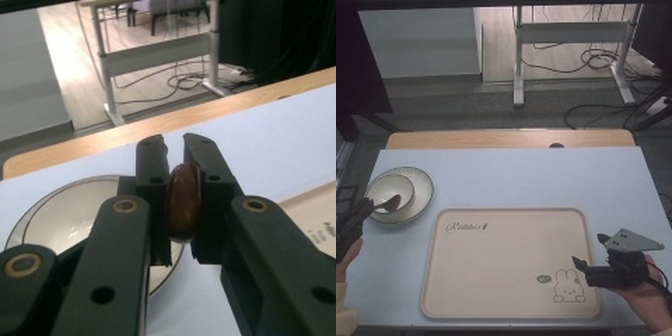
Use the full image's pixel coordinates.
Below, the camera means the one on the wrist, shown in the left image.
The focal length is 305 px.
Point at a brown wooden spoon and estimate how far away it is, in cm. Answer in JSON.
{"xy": [185, 201], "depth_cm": 8.5}
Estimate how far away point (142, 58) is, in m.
1.83
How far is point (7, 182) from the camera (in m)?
0.44
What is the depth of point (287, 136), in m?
0.46
